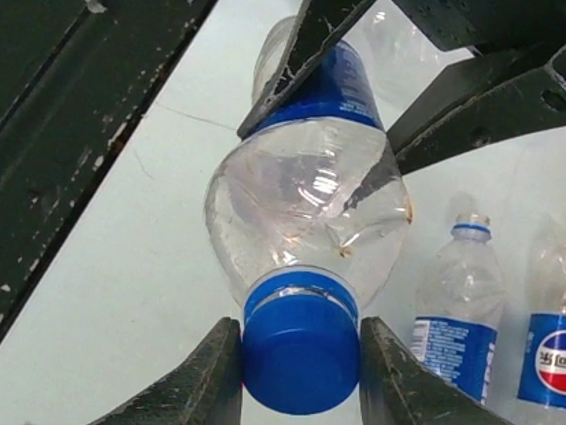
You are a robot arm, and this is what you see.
the Pepsi bottle @ [557, 340] depth estimate - 47.6 centimetres
the spot at pixel [452, 172] vs the spot at pixel [287, 376] nearer camera - the spot at pixel [287, 376]
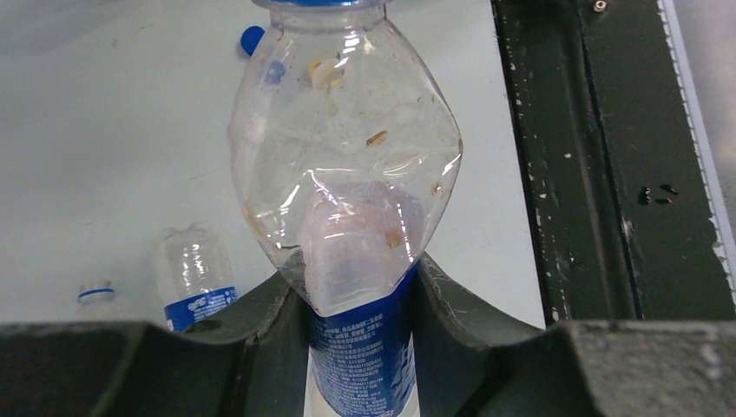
the spot at pixel [432, 349] depth estimate - 7.7 centimetres
the spot at pixel [578, 389] vs the spot at pixel [447, 103] nearer camera - the spot at pixel [578, 389]
